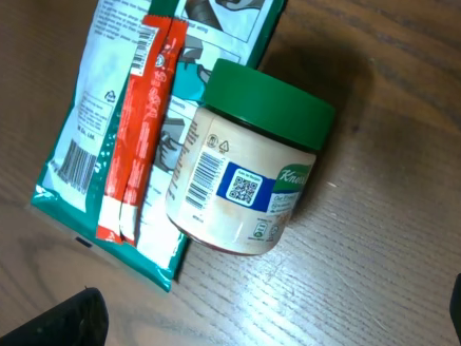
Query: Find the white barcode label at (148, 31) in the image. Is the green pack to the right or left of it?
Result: right
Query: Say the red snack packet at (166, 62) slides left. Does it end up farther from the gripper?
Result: yes
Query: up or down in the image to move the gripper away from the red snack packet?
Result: down
